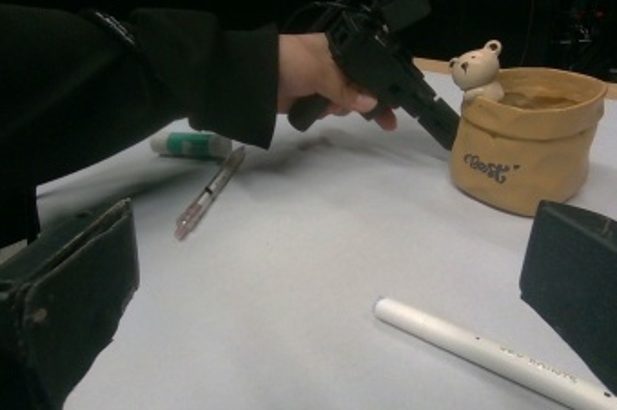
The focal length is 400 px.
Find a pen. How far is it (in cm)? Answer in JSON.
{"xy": [187, 220], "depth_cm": 32.3}
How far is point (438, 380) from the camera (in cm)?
18.0
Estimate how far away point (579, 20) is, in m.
1.643
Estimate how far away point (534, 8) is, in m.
1.300
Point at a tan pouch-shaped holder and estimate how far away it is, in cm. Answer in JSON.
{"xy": [525, 133], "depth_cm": 22.9}
